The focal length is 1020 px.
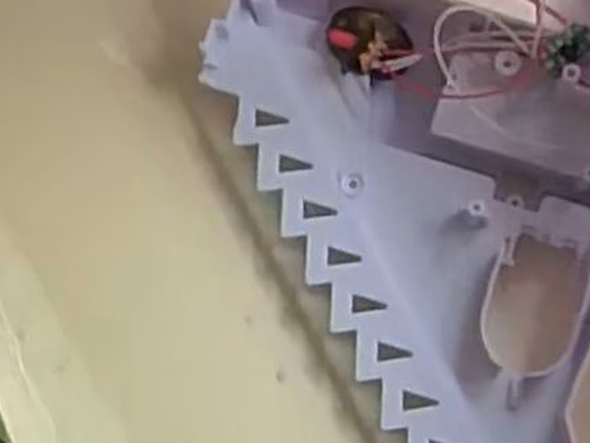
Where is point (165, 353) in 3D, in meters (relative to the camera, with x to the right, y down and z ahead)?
(-0.035, 0.037, 0.294)

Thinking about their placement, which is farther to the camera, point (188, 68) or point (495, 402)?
point (188, 68)

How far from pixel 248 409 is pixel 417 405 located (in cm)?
4.8

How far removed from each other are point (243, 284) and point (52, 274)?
0.053 metres

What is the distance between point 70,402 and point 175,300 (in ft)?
0.128

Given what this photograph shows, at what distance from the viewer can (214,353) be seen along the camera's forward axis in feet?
0.959

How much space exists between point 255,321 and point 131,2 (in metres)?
0.107

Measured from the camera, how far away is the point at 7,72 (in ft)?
1.049

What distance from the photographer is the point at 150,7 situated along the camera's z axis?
0.323m

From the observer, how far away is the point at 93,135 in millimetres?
312

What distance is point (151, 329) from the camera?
296 millimetres

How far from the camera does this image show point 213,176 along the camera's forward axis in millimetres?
307

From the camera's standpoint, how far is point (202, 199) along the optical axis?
30.5 centimetres

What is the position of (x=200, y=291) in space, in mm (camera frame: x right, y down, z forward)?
(-26, 20, 297)

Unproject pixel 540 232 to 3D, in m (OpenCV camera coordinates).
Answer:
(0.069, 0.003, 0.284)

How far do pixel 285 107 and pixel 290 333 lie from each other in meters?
0.064

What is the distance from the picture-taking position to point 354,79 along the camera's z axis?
0.969 feet

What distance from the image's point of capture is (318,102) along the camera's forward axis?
0.295 m

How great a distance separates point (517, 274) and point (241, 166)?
87mm
